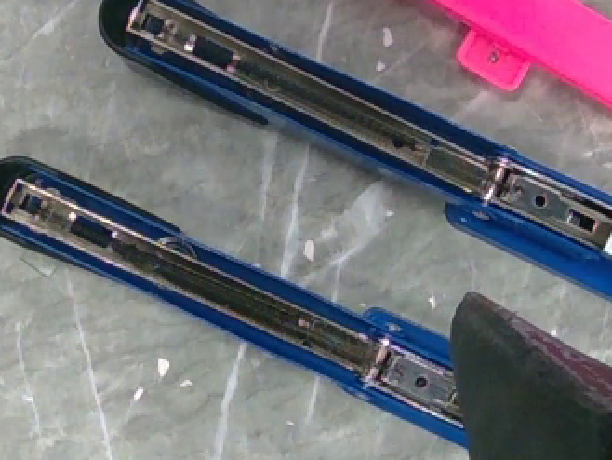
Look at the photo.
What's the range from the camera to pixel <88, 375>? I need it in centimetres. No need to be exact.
roughly 28 centimetres

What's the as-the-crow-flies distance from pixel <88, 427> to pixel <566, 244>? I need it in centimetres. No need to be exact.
roughly 18 centimetres

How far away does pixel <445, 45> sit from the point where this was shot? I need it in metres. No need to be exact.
roughly 0.30 metres

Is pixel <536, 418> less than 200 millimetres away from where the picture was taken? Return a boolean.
true

